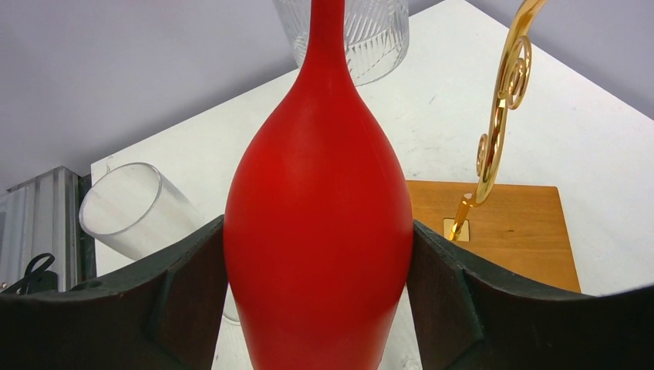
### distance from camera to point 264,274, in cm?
9.9 centimetres

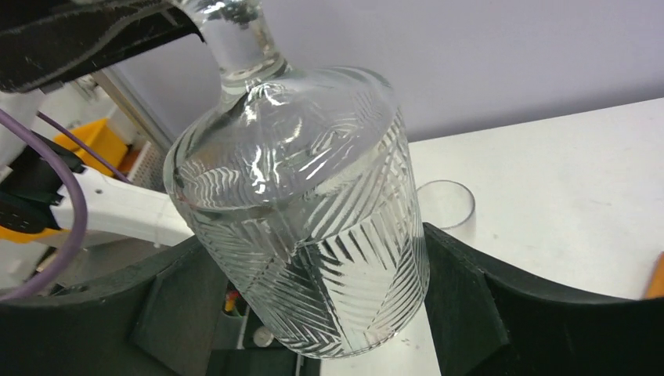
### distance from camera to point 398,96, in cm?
59.8 centimetres

